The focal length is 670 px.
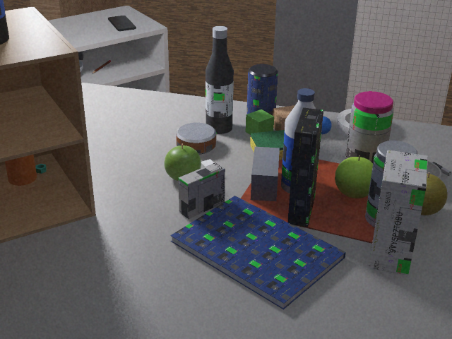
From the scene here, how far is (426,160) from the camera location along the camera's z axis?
1044 mm

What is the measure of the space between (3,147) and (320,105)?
6.844 feet

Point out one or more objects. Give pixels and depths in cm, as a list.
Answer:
- jar (369, 123): 127.8 cm
- can (197, 137): 138.1 cm

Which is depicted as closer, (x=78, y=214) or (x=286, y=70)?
(x=78, y=214)

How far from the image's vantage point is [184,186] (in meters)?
1.17

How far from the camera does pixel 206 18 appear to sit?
494.5 cm

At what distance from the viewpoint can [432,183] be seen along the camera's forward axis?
117.4 cm

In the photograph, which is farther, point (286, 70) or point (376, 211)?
point (286, 70)

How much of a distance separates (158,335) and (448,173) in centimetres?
69.3

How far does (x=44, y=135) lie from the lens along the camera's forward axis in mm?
1121

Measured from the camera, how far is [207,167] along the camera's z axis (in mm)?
1205

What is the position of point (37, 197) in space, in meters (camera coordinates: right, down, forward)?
(-0.350, 0.052, 1.236)

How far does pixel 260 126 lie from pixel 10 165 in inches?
20.48

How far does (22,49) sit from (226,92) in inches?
19.41

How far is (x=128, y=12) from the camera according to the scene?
2.58 meters

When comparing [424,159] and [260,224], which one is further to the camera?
[260,224]

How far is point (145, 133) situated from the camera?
146.7 centimetres

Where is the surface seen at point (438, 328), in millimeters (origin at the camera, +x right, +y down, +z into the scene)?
(311, 232, 974)
